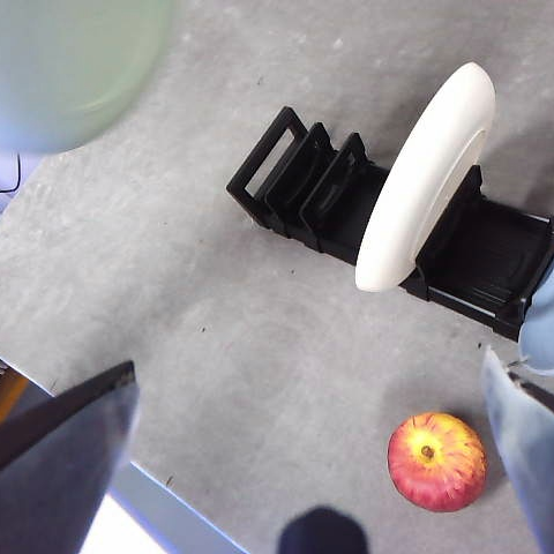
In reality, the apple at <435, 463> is 2.8 in wide.
